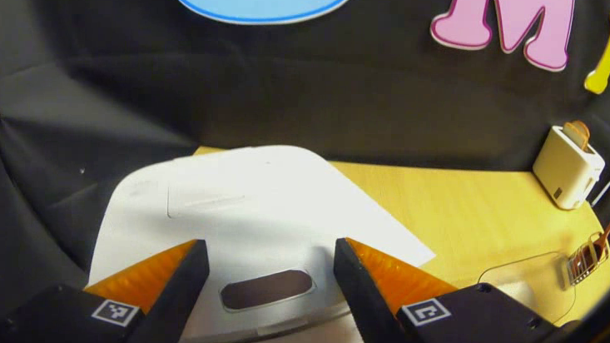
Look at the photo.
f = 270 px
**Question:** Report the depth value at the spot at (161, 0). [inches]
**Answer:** That's 11.0in.

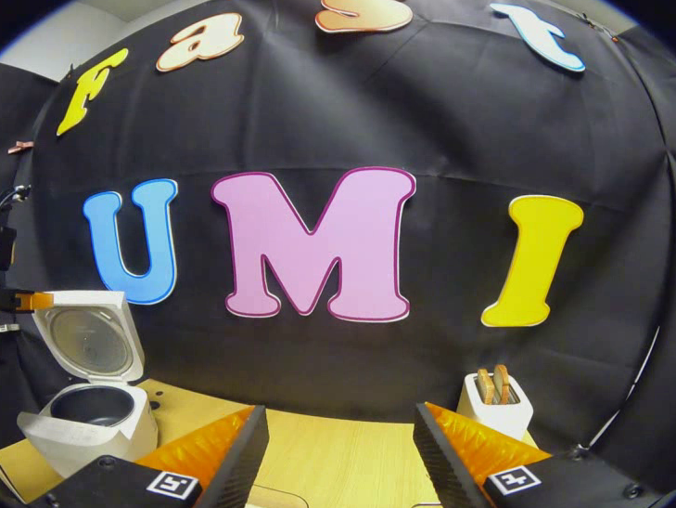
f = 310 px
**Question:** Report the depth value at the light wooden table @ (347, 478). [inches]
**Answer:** That's 16.4in.

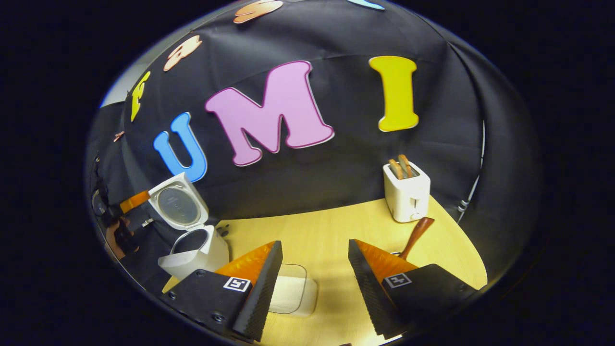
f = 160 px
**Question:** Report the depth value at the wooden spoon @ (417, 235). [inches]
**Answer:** That's 8.5in.

